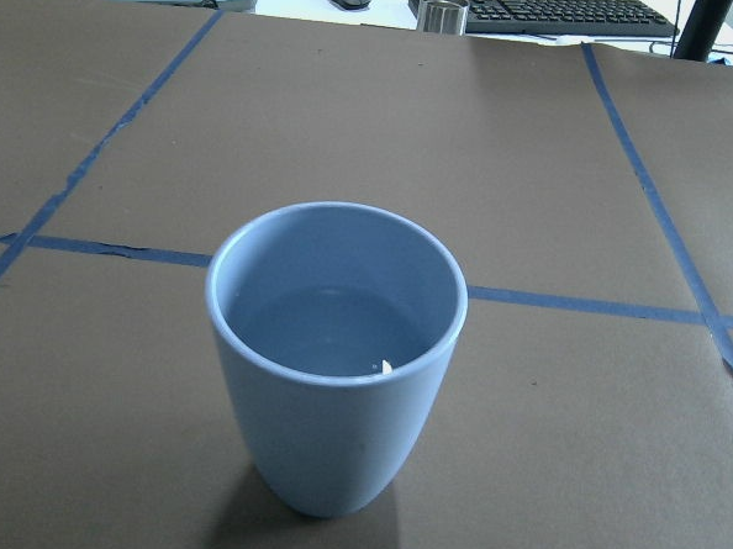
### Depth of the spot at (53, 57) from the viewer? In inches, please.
20.2 in.

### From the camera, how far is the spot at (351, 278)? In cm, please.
21.8 cm.

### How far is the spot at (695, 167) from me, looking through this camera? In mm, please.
448 mm.

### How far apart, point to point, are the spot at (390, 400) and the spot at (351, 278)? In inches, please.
2.8 in.

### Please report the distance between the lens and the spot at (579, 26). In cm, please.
92.7 cm.

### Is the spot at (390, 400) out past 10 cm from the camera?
Yes.

